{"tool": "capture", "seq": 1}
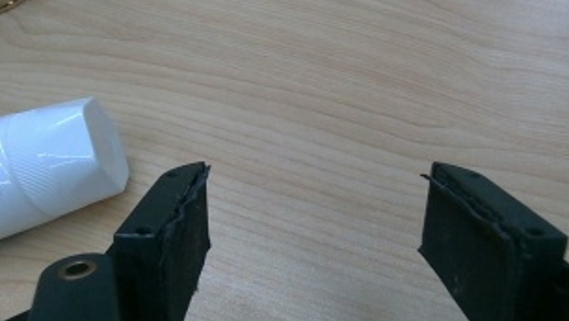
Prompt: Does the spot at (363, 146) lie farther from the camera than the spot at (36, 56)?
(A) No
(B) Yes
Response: A

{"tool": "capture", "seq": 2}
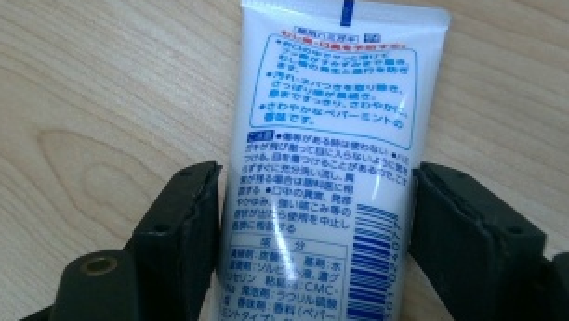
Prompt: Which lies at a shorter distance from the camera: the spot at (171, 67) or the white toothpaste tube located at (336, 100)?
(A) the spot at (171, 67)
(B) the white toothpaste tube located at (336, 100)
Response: B

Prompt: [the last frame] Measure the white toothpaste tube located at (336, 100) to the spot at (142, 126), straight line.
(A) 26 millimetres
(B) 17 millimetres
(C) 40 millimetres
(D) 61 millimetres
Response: D

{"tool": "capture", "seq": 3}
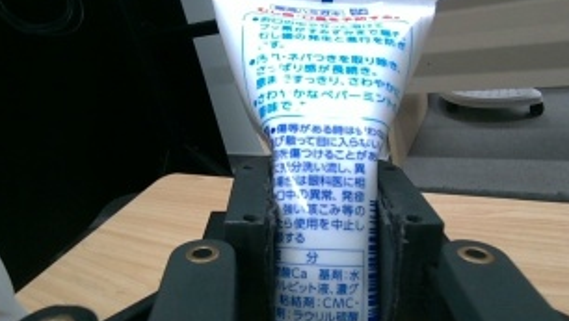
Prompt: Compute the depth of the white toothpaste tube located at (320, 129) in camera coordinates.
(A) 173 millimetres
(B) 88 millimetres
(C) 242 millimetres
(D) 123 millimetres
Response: B

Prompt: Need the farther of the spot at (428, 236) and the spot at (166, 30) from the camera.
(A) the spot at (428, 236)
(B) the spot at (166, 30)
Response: B

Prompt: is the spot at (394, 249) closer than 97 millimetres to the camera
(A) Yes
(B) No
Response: A

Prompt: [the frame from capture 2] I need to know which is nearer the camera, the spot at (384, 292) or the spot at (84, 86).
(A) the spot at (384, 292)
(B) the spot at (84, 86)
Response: A

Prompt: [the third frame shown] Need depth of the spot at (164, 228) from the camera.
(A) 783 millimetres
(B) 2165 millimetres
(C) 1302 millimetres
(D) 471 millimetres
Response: D

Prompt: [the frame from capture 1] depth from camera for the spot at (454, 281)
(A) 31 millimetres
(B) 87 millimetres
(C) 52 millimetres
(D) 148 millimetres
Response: B

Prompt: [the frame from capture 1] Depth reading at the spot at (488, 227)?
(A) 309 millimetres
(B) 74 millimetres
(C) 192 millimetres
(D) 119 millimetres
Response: B

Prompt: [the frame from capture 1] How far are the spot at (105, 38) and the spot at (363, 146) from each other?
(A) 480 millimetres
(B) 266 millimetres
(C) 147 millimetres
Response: C

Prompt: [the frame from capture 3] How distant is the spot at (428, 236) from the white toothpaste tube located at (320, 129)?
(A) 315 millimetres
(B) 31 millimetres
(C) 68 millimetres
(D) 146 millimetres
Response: B

